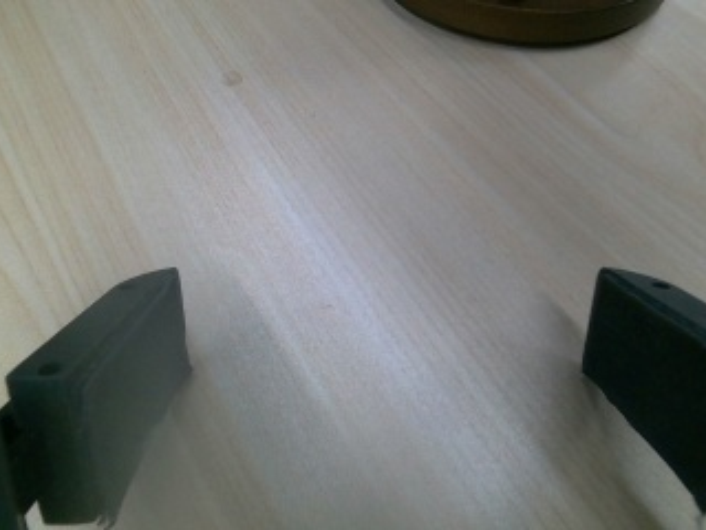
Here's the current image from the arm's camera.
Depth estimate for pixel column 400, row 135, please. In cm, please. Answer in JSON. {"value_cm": 13.1}
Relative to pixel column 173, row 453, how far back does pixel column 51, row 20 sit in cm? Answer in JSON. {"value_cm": 5.9}
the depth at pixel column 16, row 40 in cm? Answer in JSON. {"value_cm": 14.6}
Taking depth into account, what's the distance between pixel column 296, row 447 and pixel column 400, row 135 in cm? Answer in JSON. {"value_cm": 8.4}
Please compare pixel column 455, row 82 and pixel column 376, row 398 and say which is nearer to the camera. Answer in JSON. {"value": "pixel column 376, row 398"}
